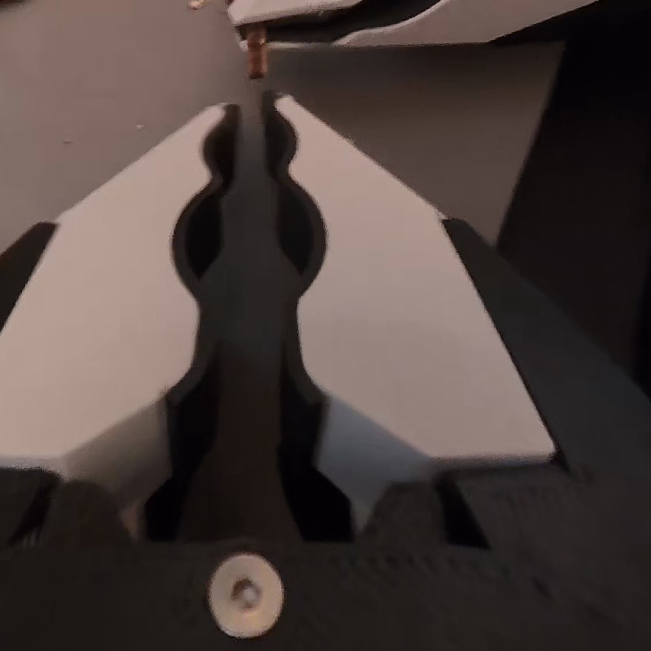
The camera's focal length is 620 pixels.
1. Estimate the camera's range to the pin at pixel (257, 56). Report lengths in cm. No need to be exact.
13 cm
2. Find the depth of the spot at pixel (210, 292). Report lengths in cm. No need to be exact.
16 cm
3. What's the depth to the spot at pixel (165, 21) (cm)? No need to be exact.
15 cm
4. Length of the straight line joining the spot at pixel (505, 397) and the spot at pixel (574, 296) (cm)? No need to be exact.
16 cm
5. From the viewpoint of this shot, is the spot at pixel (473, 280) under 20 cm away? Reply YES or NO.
YES
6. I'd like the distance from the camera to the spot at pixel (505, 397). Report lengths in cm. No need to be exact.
8 cm
